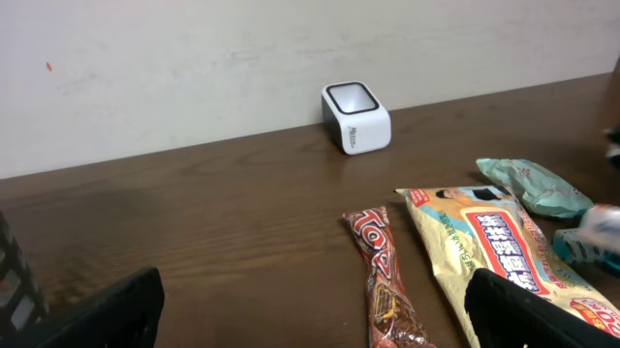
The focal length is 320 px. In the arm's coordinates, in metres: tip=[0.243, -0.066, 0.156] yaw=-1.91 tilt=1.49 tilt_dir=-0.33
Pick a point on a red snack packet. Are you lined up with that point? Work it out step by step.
Red snack packet: at (397, 330)
Spot straight below the gripper: below the picture
Gap right in the picture ~ 0.057 m
Gap up in the picture ~ 0.078 m
Picture right, in the arm's axes = (cos(yaw), sin(yaw)) = (cos(-1.91), sin(-1.91)) = (-0.333, -0.943)
Picture up, in the arm's axes = (-sin(yaw), cos(yaw)) = (0.943, -0.333)
Move = gap right * picture right + gap up * picture up = 0.057 * (-0.333, -0.943) + 0.078 * (0.943, -0.333) = (0.055, -0.080) m
New position = tip + move = (0.243, -0.066) + (0.055, -0.080) = (0.298, -0.146) m
Distance to move = sqrt(0.055**2 + (-0.080)**2) = 0.097 m
Lined up (within 0.02 m)? 0.097 >= 0.02, so no
